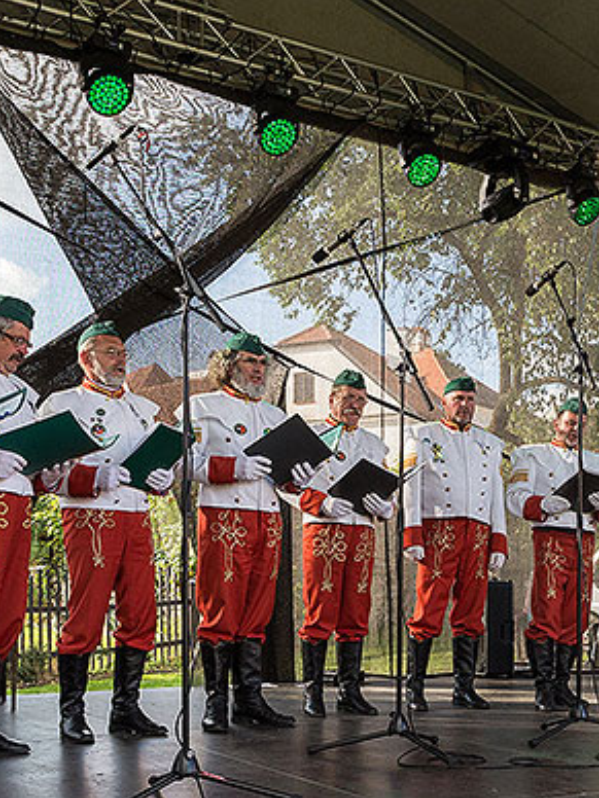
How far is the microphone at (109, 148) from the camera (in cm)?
620.3
